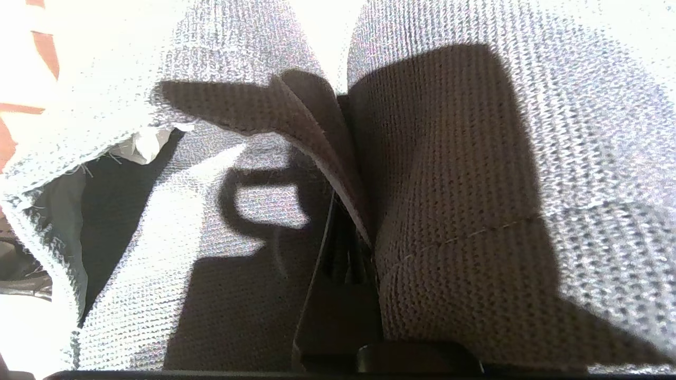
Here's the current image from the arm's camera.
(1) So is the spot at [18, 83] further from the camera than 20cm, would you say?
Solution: Yes
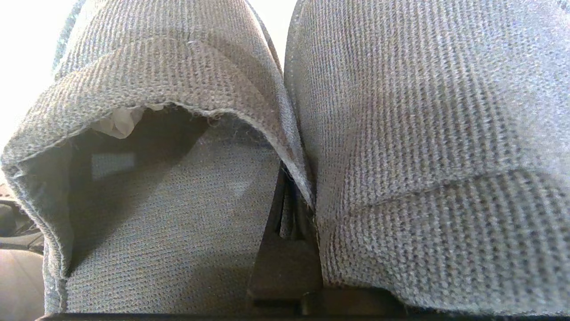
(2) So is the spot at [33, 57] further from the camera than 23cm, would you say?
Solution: Yes
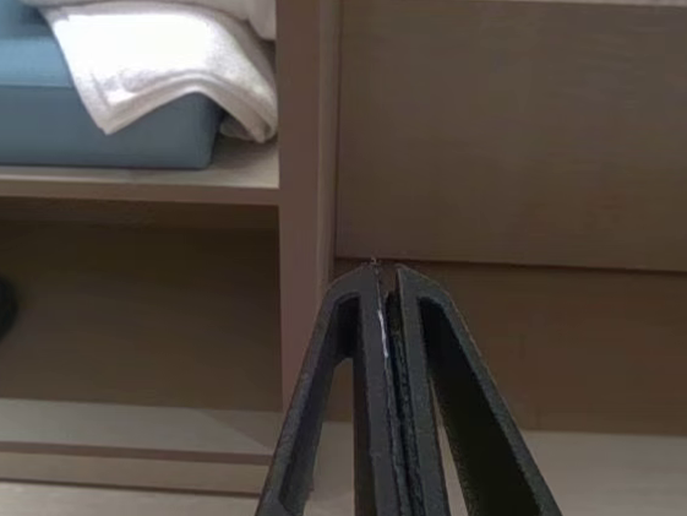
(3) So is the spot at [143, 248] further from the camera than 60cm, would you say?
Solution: Yes
